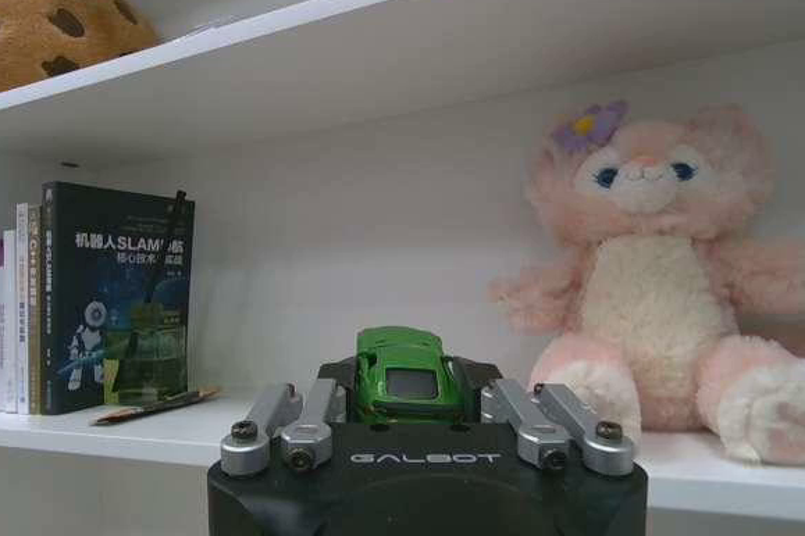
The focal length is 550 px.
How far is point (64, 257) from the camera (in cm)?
60.1
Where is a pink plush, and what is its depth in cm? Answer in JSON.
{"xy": [647, 204], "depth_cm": 41.9}
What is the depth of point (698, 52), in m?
0.504
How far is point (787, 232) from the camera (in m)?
0.484
